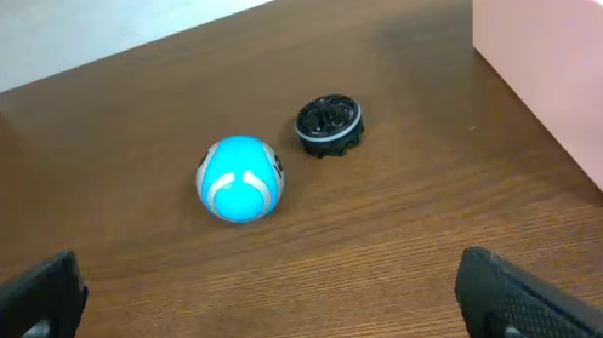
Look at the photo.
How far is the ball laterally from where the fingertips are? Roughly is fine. 2 centimeters left to line up with the ball.
